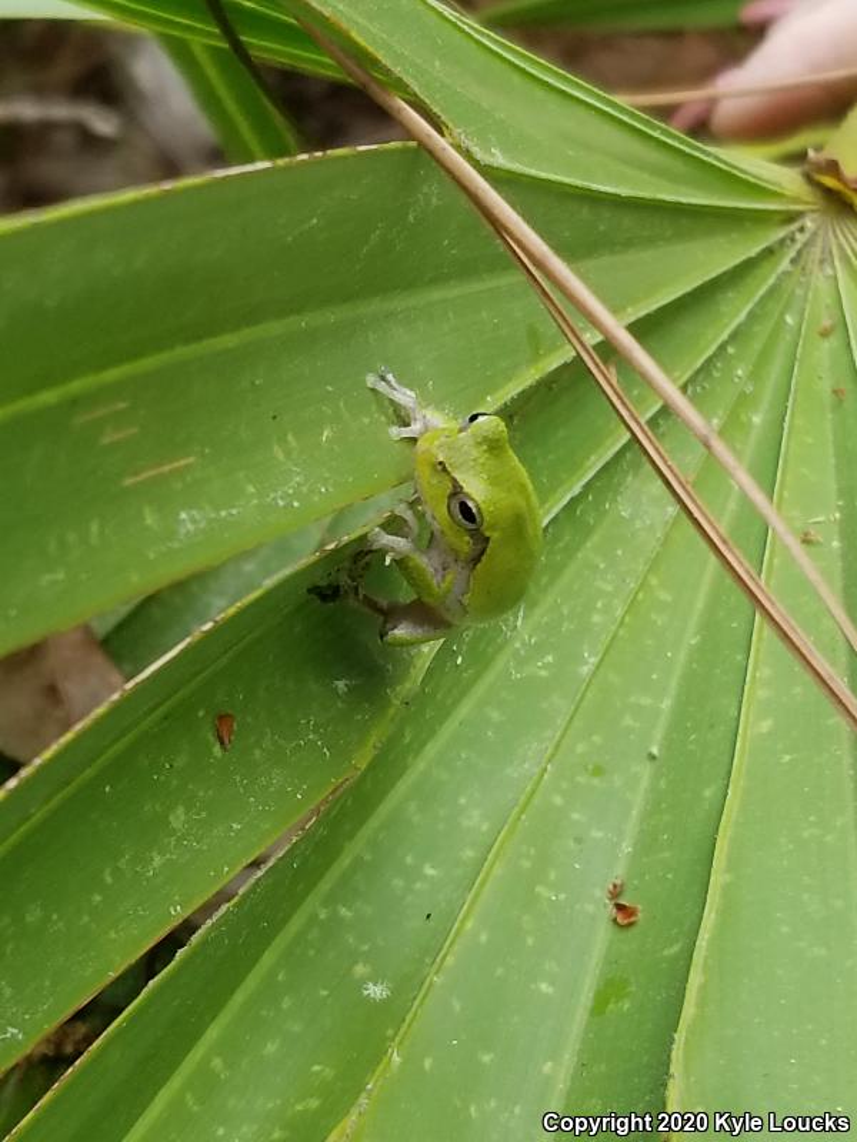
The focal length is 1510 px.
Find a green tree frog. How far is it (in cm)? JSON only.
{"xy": [456, 523], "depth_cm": 16.7}
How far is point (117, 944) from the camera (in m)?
0.148
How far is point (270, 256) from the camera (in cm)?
14.1
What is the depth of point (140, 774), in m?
0.149
